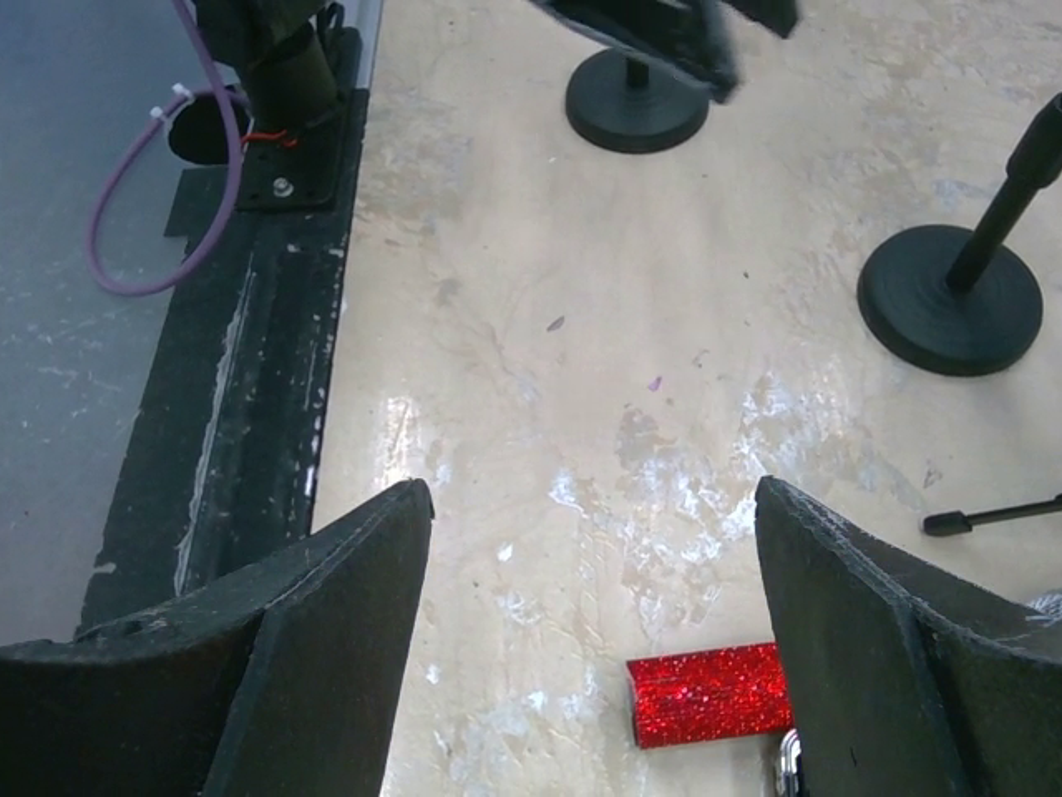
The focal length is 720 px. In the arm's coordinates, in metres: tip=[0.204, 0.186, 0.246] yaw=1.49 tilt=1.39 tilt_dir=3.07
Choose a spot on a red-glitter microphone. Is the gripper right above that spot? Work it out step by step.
Red-glitter microphone: at (707, 696)
Where the gripper would land: (603, 727)
Offset right in the picture ≈ 0.047 m
Offset up in the picture ≈ 0.007 m
Picture right, in the arm's axes = (cos(yaw), sin(yaw)) = (cos(1.49), sin(1.49)) = (0.081, 0.997)
Picture up, in the arm's axes = (-sin(yaw), cos(yaw)) = (-0.997, 0.081)
Move = offset right × picture right + offset up × picture up = 0.047 × (0.081, 0.997) + 0.007 × (-0.997, 0.081) = (-0.003, 0.047) m
Target = tip + move = (0.204, 0.186) + (-0.003, 0.047) = (0.201, 0.233) m
Distance to move = √((-0.003)² + 0.047²) = 0.047 m
Lined up (within 0.02 m)? 0.047 ≥ 0.02, so no
